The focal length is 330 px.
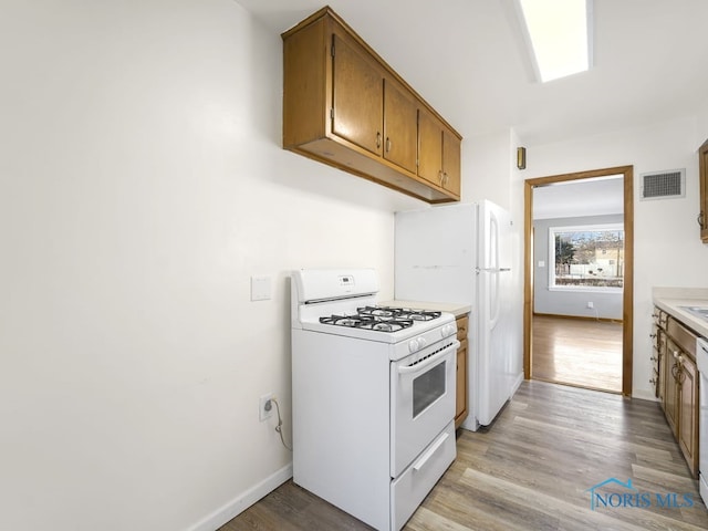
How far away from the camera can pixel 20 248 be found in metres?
1.03

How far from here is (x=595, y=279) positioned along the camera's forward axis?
734 cm

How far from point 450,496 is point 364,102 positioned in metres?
2.19

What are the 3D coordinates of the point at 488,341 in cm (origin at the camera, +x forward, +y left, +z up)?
(244, -98, -55)

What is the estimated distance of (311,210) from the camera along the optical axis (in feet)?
6.64

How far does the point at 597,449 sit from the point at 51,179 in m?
3.17

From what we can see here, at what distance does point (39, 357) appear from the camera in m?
1.06

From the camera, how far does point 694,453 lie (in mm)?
1788

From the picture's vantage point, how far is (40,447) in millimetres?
1061

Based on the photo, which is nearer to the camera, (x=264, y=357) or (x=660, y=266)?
(x=264, y=357)

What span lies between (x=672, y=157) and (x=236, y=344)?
384cm

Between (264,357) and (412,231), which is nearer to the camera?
(264,357)

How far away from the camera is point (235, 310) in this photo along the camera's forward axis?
1.62 m

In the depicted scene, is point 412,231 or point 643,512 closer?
point 643,512

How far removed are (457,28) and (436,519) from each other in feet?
8.20

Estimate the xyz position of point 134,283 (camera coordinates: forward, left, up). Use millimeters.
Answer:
(1270, 835, -69)

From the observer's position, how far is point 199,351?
1479mm

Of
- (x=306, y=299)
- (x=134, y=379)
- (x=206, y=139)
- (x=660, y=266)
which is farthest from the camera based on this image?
(x=660, y=266)

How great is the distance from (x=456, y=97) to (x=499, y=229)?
106 centimetres

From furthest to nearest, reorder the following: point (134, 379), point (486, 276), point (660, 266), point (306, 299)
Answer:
1. point (660, 266)
2. point (486, 276)
3. point (306, 299)
4. point (134, 379)

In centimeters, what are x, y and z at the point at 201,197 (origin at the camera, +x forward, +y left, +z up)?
(149, 68, 30)

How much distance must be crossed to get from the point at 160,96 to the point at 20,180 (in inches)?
23.1

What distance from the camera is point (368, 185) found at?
2.51m
